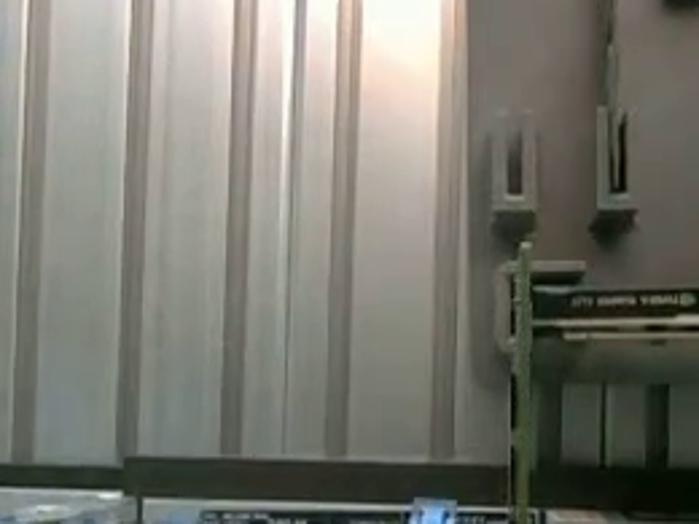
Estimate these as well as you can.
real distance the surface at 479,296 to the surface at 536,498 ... 7.7 cm
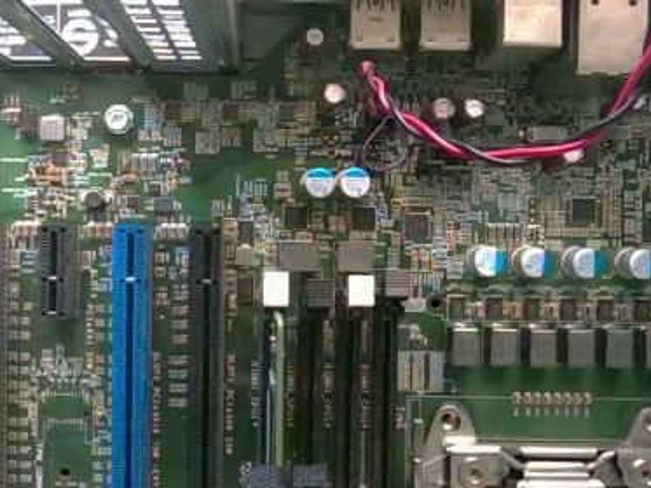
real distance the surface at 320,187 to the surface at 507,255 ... 5.6 cm
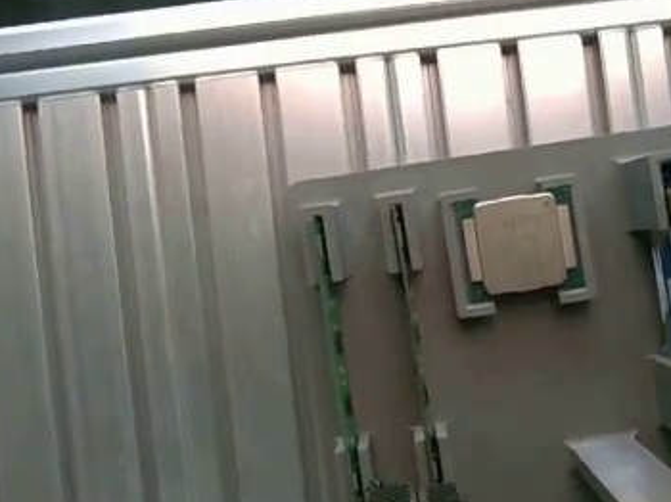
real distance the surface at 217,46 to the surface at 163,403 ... 17.7 cm
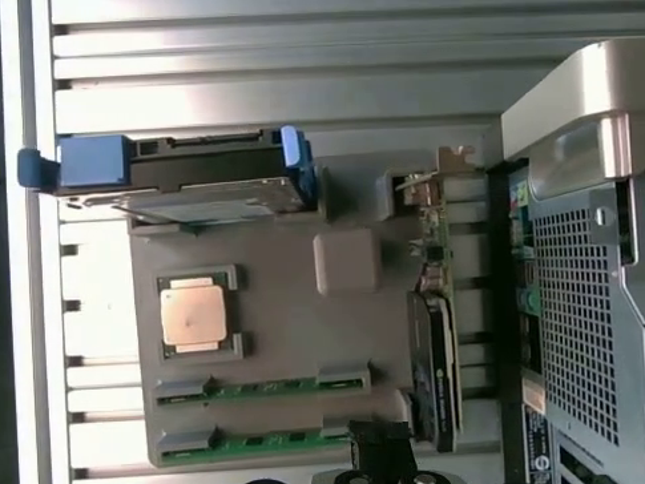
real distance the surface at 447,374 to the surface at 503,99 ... 20.9 cm
